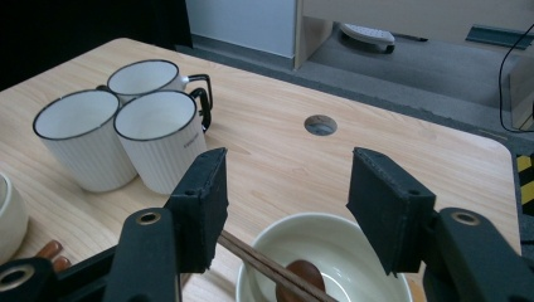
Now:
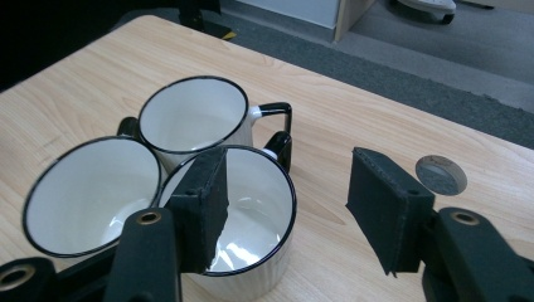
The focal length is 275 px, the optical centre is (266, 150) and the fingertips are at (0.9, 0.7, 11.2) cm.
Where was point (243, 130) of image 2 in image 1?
[174, 85]
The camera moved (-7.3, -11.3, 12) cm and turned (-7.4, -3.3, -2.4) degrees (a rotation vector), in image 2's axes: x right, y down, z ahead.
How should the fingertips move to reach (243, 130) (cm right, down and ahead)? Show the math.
Match in image 1: (174, 85)
Lens distortion: small
Without the rotation = (174, 85) rotated by (7.4, 3.3, 2.4) degrees = (192, 44)
Parallax in y = 44 − 130 = -86 px
Pixels from centre = 44 − 150 = -106 px
Depth = (focal length × move down − pixels from centre × move ahead) ÷ parallax = (275 × (-11.3) − (-106) × 12) ÷ (-86) = (-3107.5 − (-1272)) ÷ (-86) = -1835.5 ÷ (-86) = 21.3 cm
Right of the camera = (x − centre x) × depth ÷ focal length = (243 − 266) × 21.3 ÷ 275 = -1.8 cm
Down from the camera = (y − centre y) × depth ÷ focal length = (130 − 150) × 21.3 ÷ 275 = -1.5 cm
From the fingertips = (right, down, depth) − fingertips = (-1.8, -1.5, 21.3) − (0.9, 0.7, 11.2) = (-2.7, -2.2, 10.1) cm
Between the fingers? no
